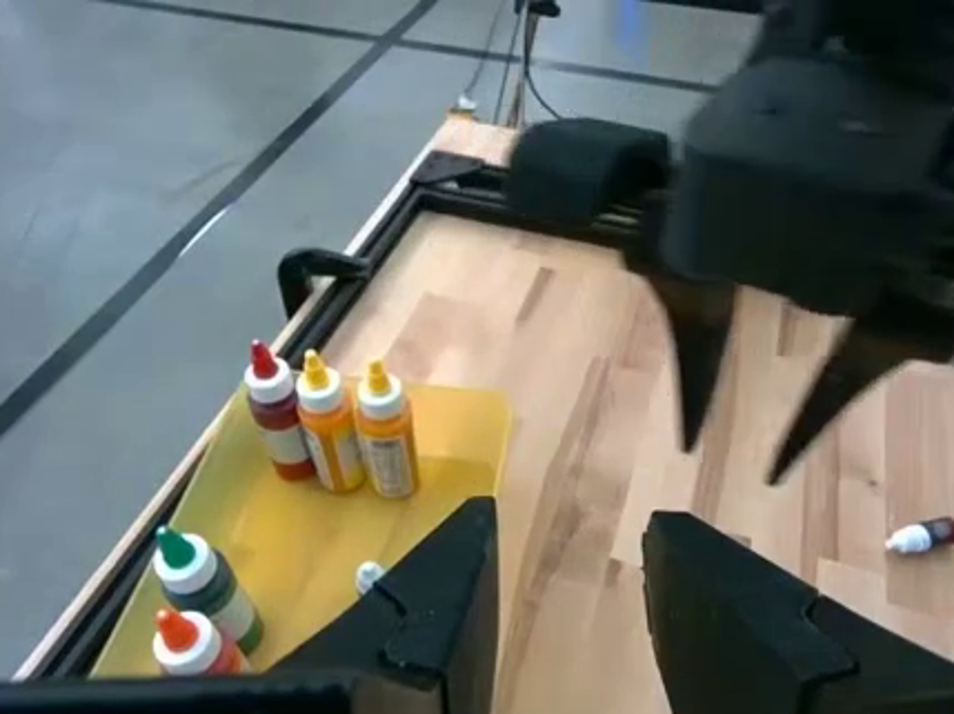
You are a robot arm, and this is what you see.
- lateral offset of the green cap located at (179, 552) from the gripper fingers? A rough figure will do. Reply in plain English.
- 18 cm left, approximately.
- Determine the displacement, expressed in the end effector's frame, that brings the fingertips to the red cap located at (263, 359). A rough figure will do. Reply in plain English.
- It's 17 cm left, 7 cm down and 33 cm forward in the gripper's frame.
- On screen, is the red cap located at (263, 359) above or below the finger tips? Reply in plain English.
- In the photo, the red cap located at (263, 359) is above the finger tips.
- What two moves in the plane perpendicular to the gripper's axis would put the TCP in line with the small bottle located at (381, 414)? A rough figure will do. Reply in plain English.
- Shift 9 cm left and 10 cm down.
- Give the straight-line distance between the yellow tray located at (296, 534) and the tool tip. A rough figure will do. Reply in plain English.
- Around 41 cm to the yellow tray.
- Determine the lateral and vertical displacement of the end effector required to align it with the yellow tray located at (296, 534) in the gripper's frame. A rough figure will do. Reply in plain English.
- It's 16 cm left and 19 cm down.
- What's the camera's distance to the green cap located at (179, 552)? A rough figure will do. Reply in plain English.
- It's roughly 36 cm from the lens.
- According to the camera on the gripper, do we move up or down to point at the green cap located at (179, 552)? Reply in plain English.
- Down.
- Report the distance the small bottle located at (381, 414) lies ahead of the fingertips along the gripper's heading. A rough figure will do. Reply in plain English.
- Looks like 32 cm.
